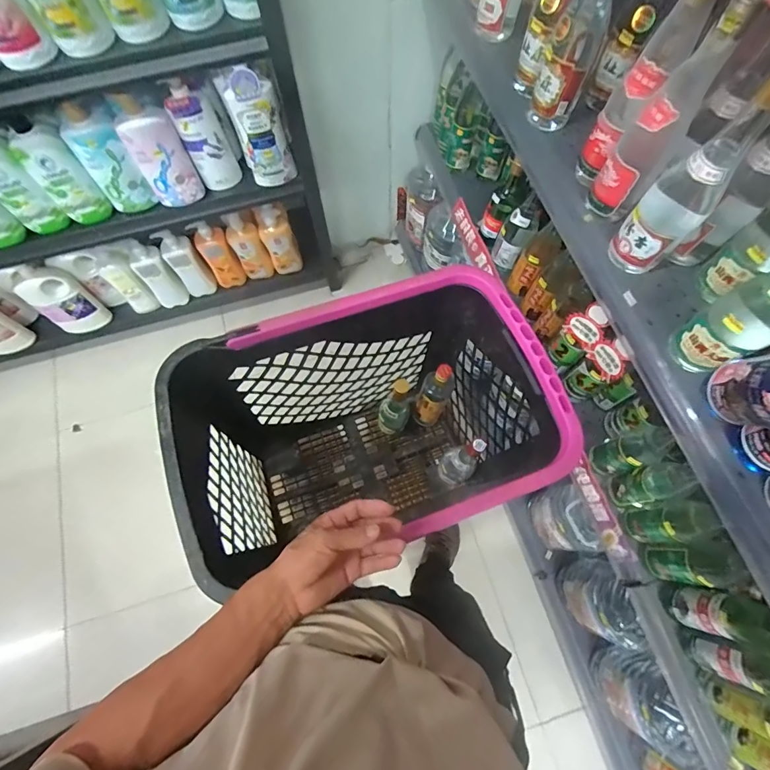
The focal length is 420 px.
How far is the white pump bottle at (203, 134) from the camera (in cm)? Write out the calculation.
Opposite edges: (173, 78), (229, 189)
Physical span ~ 28.3 cm
Span in pixels = sqrt((229 - 173)**2 + (189 - 78)**2) = 124 px
Distance from the camera = focal length * physical span / span in pixels = 420 * 28.3 / 124 = 95.9 cm
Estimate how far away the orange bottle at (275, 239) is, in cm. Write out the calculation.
Opposite edges: (266, 204), (290, 274)
Physical span ~ 22.9 cm
Span in pixels = sqrt((290 - 266)**2 + (274 - 204)**2) = 74 px
Distance from the camera = focal length * physical span / span in pixels = 420 * 22.9 / 74 = 130.0 cm
